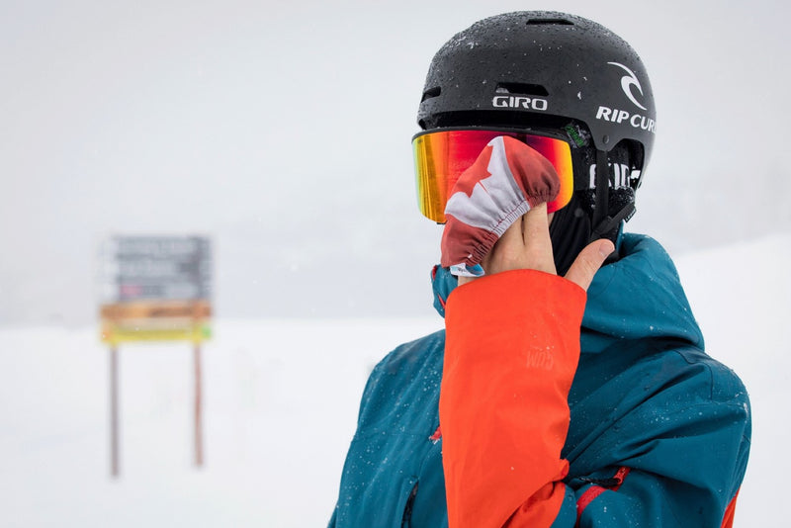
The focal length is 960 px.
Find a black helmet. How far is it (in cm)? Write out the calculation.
Pixel: (554, 100)
Edges: (467, 29), (639, 181)
Apparent span = sqrt((639 - 467)^2 + (181 - 29)^2) = 230 px
True span ≈ 27.1 cm
Depth = focal length * true span / apparent span = 960 * 27.1 / 230 = 113.1 cm
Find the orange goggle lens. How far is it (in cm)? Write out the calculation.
Pixel: (464, 152)
Edges: (416, 166), (571, 158)
Apparent span = sqrt((571 - 416)^2 + (166 - 158)^2) = 155 px
True span ≈ 17.4 cm
Depth = focal length * true span / apparent span = 960 * 17.4 / 155 = 107.8 cm
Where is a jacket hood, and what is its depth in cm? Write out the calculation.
Pixel: (622, 299)
Edges: (434, 289), (687, 303)
Apparent span = sqrt((687 - 434)^2 + (303 - 289)^2) = 253 px
True span ≈ 25.6 cm
Depth = focal length * true span / apparent span = 960 * 25.6 / 253 = 97.1 cm
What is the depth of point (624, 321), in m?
0.947
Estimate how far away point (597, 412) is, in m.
0.958
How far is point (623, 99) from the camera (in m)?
1.139
